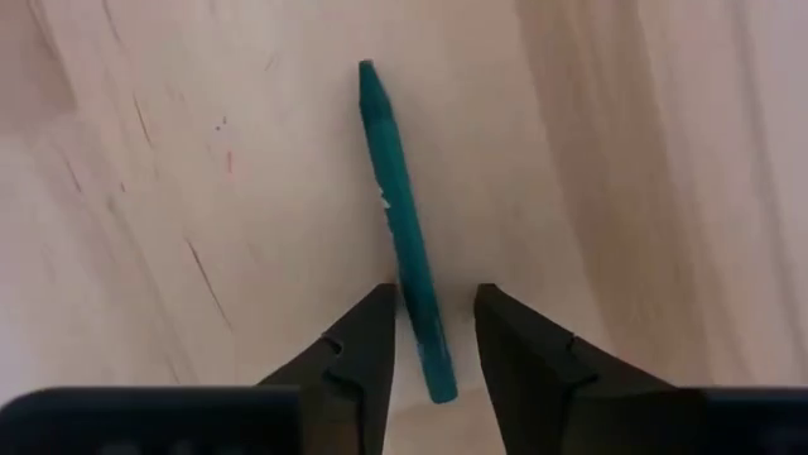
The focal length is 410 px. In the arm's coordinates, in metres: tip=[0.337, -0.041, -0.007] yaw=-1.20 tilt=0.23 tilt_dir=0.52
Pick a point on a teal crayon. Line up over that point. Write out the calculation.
Teal crayon: pixel (402, 228)
Going straight down, the gripper lands at: (440, 298)
Gap right in the image ≈ -0.009 m
Gap up in the image ≈ 0.020 m
Image right, in the arm's axes = (cos(yaw), sin(yaw)) = (cos(-1.20), sin(-1.20)) = (0.362, -0.932)
Image up, in the arm's axes = (-sin(yaw), cos(yaw)) = (0.932, 0.362)
Move = gap right × image right + gap up × image up = -0.009 × (0.362, -0.932) + 0.020 × (0.932, 0.362) = (0.015, 0.016) m
Target = tip + move = (0.337, -0.041) + (0.015, 0.016) = (0.352, -0.025) m
Distance to move = √(0.015² + 0.016²) = 0.022 m
Lined up to begin with (within 0.02 m)? 0.022 ≥ 0.02, so no
